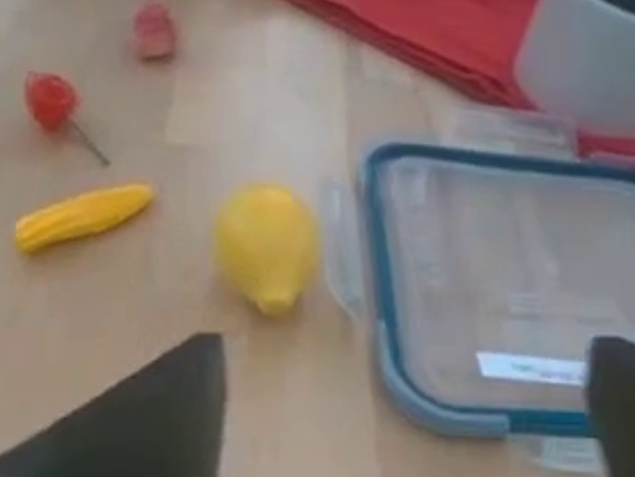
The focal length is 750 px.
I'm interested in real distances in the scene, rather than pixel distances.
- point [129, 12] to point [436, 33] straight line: 19 centimetres
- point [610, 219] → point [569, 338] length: 9 centimetres
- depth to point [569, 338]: 31 centimetres
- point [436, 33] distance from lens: 49 centimetres
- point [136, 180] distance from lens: 35 centimetres
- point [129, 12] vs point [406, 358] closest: point [406, 358]
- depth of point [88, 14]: 45 centimetres
